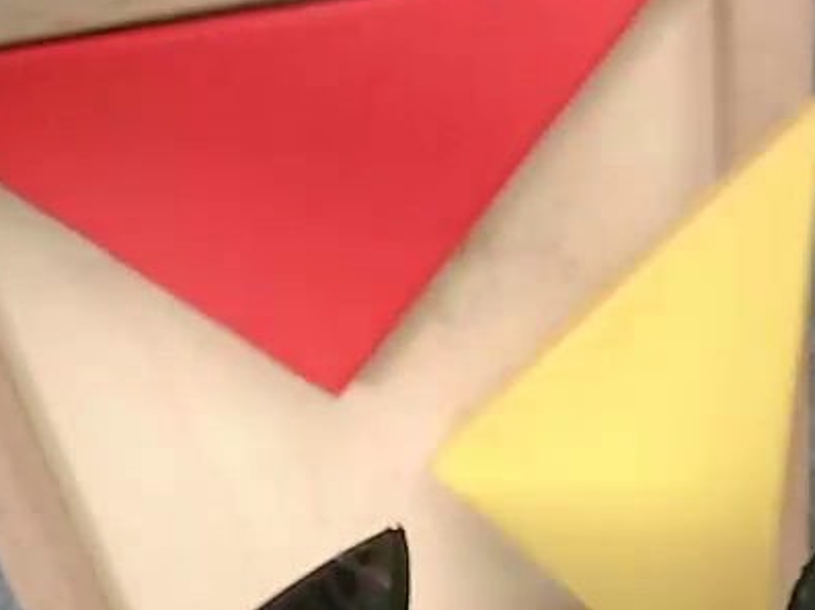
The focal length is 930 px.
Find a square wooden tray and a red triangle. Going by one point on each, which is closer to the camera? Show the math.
Square wooden tray: at (9, 520), depth ≈ 13.7 cm
Red triangle: at (274, 148), depth ≈ 11.6 cm
Compare the depths: 11.6 < 13.7
Closer to the camera: red triangle
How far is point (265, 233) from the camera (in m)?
0.120
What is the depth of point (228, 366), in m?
0.140
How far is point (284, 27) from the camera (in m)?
0.110
